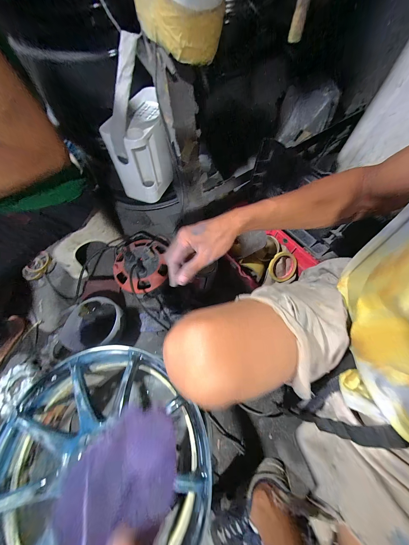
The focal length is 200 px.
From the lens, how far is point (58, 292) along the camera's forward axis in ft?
2.31

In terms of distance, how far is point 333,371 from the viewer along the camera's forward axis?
28.5 cm

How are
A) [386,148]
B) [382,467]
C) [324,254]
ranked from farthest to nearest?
[324,254] > [386,148] > [382,467]

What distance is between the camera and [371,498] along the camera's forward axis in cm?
23.9

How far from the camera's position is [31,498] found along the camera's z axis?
350mm

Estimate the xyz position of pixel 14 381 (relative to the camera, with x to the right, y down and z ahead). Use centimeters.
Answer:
(-56.9, 32.6, 58.5)

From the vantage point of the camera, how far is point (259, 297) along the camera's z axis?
9.98 inches

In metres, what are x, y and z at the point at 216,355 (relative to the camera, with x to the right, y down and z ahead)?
(0.012, 0.080, 0.188)

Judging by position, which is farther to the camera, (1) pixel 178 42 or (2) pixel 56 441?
(2) pixel 56 441

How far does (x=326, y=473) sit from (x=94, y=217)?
2.557ft

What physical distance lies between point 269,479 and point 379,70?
1349 millimetres

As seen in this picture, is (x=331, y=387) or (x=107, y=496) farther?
(x=331, y=387)

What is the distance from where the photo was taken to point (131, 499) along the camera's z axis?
13.5 cm

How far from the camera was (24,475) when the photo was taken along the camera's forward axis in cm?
41.5

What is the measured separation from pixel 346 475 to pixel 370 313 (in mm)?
227

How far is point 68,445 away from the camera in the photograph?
0.39 metres

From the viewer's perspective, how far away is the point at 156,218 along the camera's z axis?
2.760ft

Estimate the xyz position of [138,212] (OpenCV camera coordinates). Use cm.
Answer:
(-28.2, -25.4, 83.1)

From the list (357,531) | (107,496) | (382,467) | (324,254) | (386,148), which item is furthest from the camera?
(324,254)

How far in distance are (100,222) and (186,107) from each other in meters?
0.43

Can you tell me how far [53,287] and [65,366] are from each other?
39.3cm

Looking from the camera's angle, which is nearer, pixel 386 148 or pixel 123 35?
pixel 123 35

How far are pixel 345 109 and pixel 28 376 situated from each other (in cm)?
150.8
